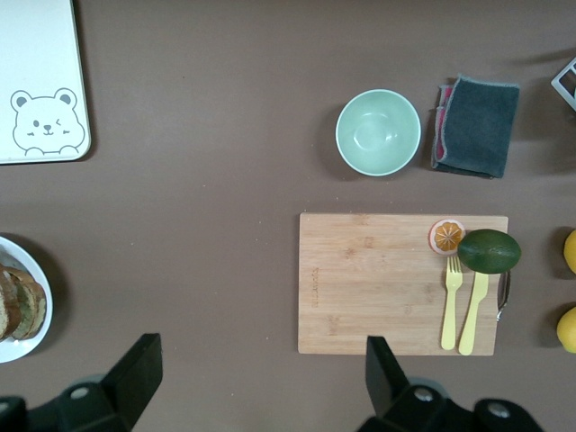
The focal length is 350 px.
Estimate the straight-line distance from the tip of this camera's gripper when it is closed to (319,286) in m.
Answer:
0.41

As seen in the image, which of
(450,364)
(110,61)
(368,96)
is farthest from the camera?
(450,364)

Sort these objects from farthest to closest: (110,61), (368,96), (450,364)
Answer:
(450,364), (110,61), (368,96)

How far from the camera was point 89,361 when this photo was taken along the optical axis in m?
0.61

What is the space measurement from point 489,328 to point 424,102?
38.4 centimetres

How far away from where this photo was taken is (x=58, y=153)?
55.2cm

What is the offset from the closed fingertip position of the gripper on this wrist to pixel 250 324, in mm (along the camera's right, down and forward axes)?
(-56, 122, 428)

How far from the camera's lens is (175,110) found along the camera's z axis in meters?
0.54

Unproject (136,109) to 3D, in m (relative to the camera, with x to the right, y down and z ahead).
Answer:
(-0.241, -0.170, 0.543)

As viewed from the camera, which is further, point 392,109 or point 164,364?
point 164,364

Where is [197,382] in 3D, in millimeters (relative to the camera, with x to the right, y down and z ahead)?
(-163, 292, 611)

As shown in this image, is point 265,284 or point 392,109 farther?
point 265,284

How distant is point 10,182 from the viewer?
56.6 cm

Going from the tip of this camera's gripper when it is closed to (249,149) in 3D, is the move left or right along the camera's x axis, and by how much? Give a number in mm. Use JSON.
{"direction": "left", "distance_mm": 53}

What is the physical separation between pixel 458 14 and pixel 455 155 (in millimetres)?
210

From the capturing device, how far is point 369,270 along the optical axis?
559 millimetres

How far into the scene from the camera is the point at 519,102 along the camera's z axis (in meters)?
0.53

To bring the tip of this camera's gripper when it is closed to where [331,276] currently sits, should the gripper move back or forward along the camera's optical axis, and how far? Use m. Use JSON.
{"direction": "forward", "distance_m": 0.398}

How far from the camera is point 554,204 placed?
1.801 ft

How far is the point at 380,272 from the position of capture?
560mm

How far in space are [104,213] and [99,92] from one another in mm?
192

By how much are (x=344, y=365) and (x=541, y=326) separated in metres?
0.34

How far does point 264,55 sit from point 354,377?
0.55 m

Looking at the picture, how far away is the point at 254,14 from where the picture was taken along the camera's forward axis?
20.42 inches

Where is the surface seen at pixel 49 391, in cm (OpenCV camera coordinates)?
(-43.2, 31.4, 62.0)

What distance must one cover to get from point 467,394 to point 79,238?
28.16 inches
